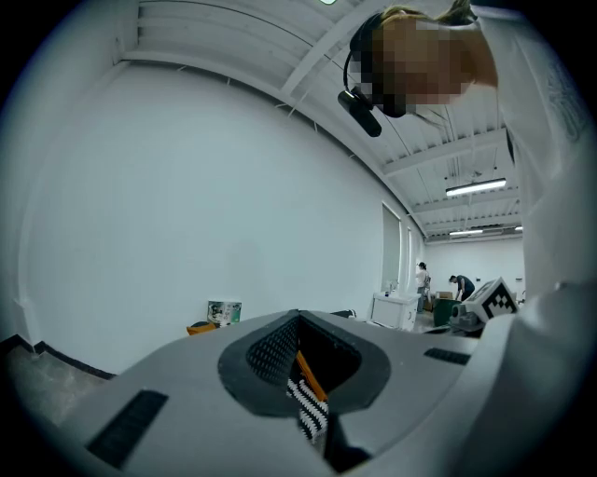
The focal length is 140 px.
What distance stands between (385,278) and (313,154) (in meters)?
2.214

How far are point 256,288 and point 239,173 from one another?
0.827 meters

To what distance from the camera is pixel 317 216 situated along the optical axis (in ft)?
4.291

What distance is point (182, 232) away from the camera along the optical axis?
2.263 feet

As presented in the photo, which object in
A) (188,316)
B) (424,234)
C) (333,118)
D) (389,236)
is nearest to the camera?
(188,316)

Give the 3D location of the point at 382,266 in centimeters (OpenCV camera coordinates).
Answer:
(140.4, 45.9, 208.6)

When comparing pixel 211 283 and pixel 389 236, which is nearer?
pixel 211 283

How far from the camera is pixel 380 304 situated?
1.725 meters

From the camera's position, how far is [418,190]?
8.200 feet

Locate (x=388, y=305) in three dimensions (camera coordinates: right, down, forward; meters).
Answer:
(1.252, 0.912, 1.635)

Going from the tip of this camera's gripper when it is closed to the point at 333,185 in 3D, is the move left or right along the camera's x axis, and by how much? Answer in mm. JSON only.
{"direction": "right", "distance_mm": 399}

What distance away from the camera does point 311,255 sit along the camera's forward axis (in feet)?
3.974

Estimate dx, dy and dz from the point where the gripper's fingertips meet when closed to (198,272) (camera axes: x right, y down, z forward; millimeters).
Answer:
(-595, 145, 610)

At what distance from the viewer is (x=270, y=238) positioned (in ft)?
3.324

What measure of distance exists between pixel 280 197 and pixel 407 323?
2.357m

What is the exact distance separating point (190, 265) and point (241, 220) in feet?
1.392

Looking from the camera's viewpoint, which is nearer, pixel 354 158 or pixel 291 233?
pixel 291 233

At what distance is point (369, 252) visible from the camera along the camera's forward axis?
183.5 centimetres

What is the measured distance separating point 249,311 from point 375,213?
217.8cm

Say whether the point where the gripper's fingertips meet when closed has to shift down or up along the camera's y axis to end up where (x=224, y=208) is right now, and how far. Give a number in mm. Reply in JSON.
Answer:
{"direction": "up", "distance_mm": 257}

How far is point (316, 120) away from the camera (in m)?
1.341

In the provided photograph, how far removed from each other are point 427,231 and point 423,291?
2.251m

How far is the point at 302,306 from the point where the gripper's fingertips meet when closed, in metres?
1.120

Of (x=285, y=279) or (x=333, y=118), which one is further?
(x=333, y=118)

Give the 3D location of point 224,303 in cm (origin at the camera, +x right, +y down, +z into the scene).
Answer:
(-45.3, 39.8, 77.0)

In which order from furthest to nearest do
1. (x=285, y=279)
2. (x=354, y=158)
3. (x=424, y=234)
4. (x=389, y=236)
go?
(x=424, y=234) → (x=389, y=236) → (x=354, y=158) → (x=285, y=279)

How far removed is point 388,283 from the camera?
6.370ft
